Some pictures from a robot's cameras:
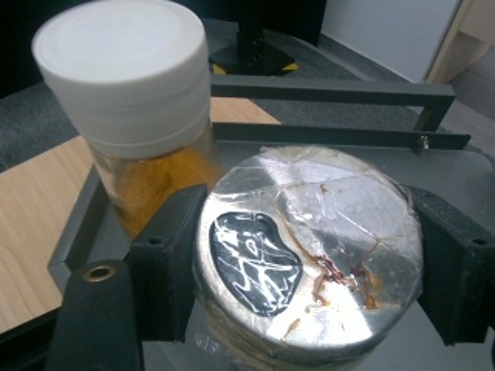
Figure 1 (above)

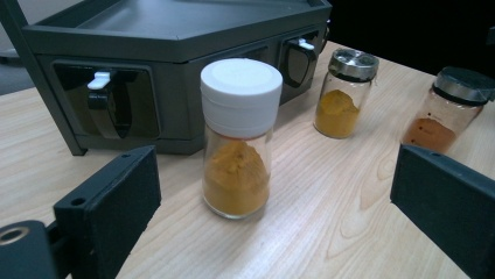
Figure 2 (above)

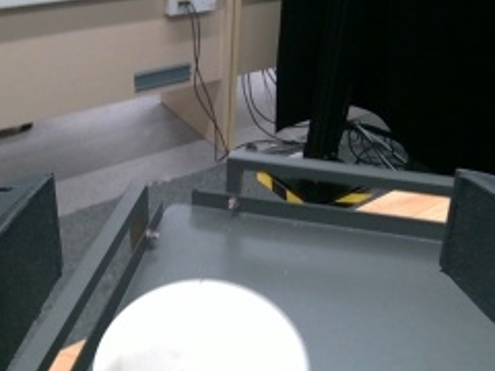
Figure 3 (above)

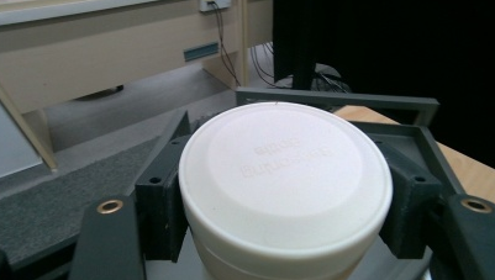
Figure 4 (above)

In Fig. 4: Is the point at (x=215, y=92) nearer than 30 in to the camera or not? No.
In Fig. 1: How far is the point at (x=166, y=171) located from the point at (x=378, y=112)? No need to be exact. Approximately 61 in.
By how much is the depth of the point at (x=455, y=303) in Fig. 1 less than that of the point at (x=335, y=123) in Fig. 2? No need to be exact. 11 in.
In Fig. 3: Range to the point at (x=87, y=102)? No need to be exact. Approximately 58 in.
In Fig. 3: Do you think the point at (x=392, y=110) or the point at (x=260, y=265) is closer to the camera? The point at (x=260, y=265).
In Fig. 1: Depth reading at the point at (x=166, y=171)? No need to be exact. Approximately 7 in.
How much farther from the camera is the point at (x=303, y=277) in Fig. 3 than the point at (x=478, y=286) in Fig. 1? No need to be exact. 16 in.
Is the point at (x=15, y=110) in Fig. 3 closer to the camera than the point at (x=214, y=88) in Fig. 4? Yes.
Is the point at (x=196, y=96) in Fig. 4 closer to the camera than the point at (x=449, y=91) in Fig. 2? No.
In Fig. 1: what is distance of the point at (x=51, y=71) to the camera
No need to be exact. Approximately 5 in.
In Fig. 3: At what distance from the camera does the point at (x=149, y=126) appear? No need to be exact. Approximately 87 in.
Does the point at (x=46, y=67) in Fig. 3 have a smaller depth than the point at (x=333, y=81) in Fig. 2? No.
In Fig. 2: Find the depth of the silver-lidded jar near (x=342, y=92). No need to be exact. Approximately 13 in.
